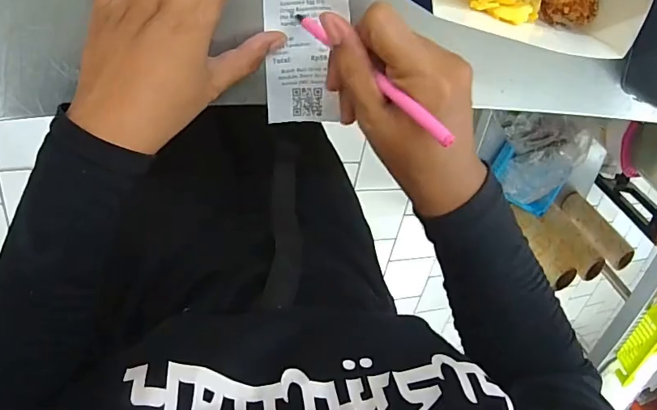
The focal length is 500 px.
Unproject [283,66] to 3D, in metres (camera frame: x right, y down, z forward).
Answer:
(-0.028, -0.090, 0.315)

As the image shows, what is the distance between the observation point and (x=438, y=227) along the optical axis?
1.042 ft

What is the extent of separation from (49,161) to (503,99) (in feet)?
1.09

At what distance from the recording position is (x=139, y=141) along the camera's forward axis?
0.772 ft

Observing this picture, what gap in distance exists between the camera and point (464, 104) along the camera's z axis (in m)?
0.26

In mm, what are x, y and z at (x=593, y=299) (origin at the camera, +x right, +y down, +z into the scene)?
(1542, 531, 2555)

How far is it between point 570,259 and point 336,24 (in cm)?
136.0

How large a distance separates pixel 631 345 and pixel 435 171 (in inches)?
33.10

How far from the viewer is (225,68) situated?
0.891ft

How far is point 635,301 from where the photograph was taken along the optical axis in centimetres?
86.3

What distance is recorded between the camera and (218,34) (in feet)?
0.95

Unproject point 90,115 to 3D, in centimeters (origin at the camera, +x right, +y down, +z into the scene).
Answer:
(-11.8, -4.6, 22.7)

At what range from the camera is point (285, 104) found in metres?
0.33

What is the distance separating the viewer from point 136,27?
23.4 cm

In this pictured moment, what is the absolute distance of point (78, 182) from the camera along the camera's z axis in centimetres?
23.6
